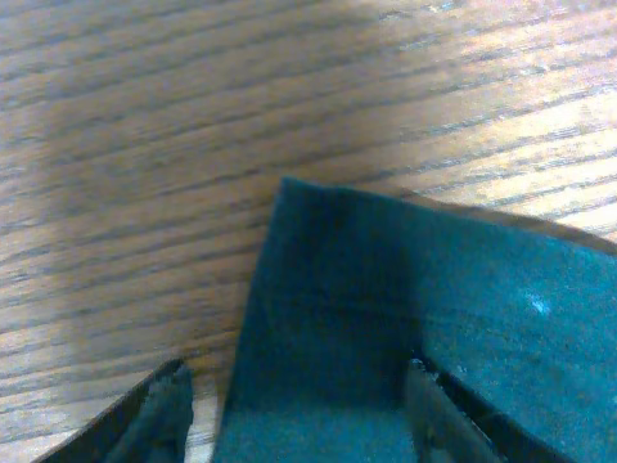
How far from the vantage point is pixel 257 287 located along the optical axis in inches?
3.69

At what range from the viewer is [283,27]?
0.284ft

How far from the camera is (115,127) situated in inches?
3.46

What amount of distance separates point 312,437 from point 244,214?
0.183 ft

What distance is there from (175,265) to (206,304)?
0.011 m

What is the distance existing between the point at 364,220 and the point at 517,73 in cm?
4.5

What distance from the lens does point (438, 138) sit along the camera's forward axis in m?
0.091

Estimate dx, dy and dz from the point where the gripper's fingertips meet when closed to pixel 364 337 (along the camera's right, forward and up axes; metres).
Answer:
(0.016, 0.001, 0.010)

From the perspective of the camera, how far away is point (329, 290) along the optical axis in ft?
0.308

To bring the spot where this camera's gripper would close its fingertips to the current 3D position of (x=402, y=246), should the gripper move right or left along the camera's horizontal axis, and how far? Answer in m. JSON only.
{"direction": "right", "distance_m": 0.024}

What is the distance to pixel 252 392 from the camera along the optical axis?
0.319 feet

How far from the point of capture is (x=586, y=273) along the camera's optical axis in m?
0.094

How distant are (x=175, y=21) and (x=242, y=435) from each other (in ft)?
0.307

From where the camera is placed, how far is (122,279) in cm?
9.2

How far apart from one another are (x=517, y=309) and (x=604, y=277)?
21mm

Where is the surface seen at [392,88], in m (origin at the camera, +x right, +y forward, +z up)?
(0.018, 0.089, 0.030)

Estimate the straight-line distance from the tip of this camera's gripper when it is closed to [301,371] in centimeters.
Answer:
0.3

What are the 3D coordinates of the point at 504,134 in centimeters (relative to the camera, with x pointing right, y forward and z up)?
(4.2, 9.1, 2.1)

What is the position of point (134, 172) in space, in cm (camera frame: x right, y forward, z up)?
(-3.8, 8.9, 1.3)

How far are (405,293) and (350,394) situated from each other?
0.027m

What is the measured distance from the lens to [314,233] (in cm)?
9.2
